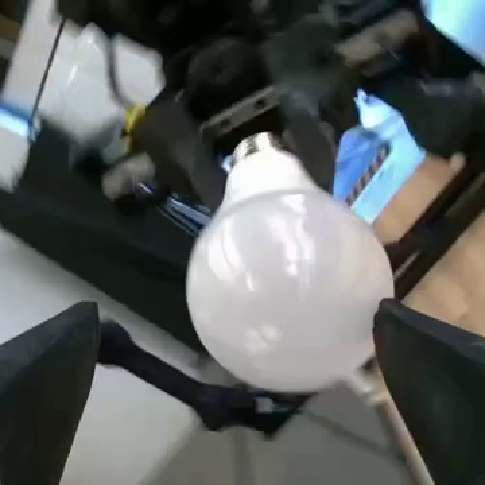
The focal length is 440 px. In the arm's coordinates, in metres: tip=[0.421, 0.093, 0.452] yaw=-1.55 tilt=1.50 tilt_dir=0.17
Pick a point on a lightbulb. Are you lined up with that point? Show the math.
Lightbulb: at (288, 280)
Spot straight below the gripper: (250, 322)
Offset right in the image ≈ 0.013 m
Offset up in the image ≈ 0.003 m
Image right, in the arm's axes = (cos(yaw), sin(yaw)) = (cos(-1.55), sin(-1.55)) = (0.021, -1.000)
Image up, in the arm's axes = (-sin(yaw), cos(yaw)) = (1.000, 0.021)
Move = offset right × image right + offset up × image up = 0.013 × (0.021, -1.000) + 0.003 × (1.000, 0.021) = (0.003, -0.013) m
Goal = tip + move = (0.421, 0.093) + (0.003, -0.013) = (0.424, 0.080) m
Distance to move = √(0.003² + (-0.013)²) = 0.013 m
Lined up (within 0.02 m)? 0.013 < 0.02, so yes
